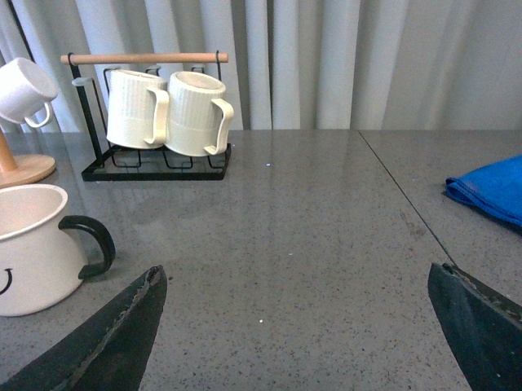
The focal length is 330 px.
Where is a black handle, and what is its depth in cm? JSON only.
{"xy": [84, 223], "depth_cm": 28.0}
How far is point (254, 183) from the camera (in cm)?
50.4
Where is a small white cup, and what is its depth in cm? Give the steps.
Location: (200, 116)
Edges: (197, 155), (202, 73)
Size in the image = sqrt((202 - 197)^2 + (155 - 73)^2) = 82 px
True size: about 11.6 cm
Distance = focal length * true size / size in the image = 330 * 11.6 / 82 = 46.7 cm
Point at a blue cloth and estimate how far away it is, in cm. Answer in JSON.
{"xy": [492, 187], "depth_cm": 43.1}
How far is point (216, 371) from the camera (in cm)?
24.1
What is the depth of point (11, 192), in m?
0.308
